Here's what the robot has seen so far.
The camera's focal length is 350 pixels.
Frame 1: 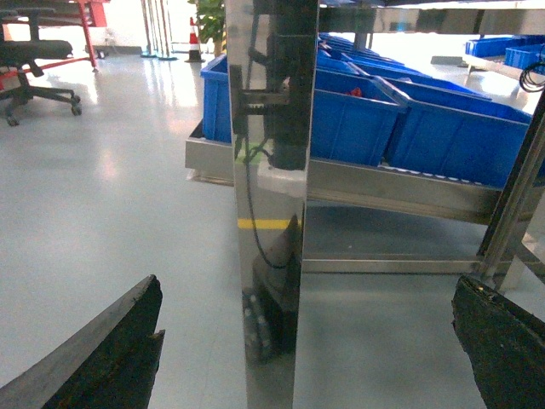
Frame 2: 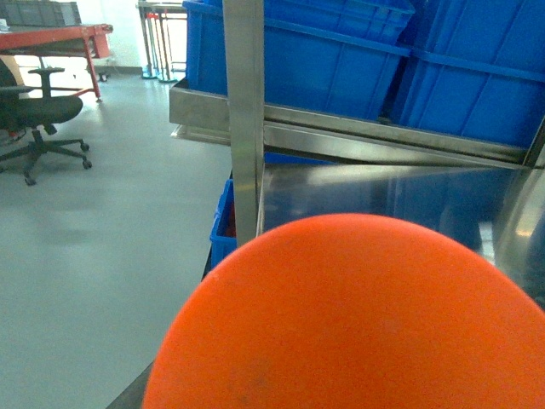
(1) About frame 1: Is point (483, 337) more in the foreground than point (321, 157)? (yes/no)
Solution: Yes.
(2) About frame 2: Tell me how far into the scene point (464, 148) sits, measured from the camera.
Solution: Estimated at 749 mm.
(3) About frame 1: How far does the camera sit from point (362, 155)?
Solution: Looks like 863 mm.
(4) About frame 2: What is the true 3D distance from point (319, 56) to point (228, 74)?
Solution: Estimated: 229 mm.
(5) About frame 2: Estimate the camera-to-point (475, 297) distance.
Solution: 66 mm from the camera.
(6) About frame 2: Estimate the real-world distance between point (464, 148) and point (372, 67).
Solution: Roughly 270 mm.
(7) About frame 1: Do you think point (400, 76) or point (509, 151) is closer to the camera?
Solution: Going with point (509, 151).
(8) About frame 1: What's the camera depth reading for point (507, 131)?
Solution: 840 mm or so.
